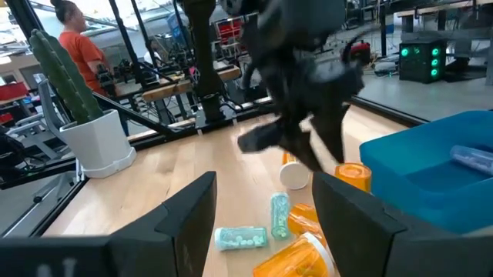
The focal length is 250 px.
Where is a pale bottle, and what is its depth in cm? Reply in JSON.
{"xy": [466, 157], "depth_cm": 34.1}
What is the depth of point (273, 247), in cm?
29.9
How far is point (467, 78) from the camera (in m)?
2.97
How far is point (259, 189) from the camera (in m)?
0.42
